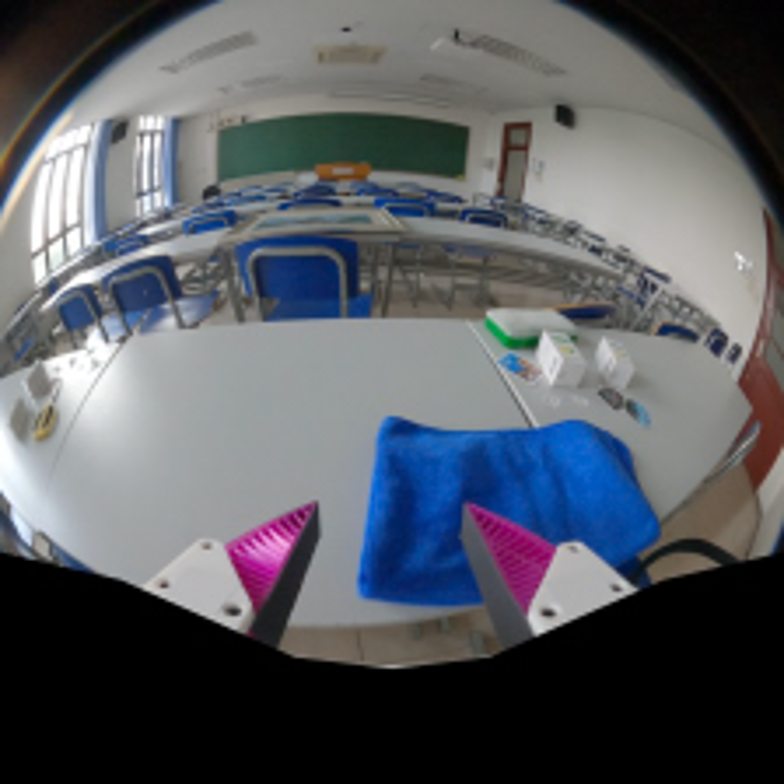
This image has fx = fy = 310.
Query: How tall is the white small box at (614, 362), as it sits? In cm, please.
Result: It's 4.8 centimeters tall.
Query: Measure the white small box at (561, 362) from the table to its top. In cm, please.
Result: I'd say 4.6 centimeters.
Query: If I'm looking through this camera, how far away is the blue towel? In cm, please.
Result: About 24.3 centimeters.
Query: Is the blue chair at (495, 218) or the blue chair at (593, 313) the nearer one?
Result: The blue chair at (593, 313), by the look of it.
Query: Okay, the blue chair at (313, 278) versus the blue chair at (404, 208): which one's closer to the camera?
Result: The closer one is the blue chair at (313, 278).
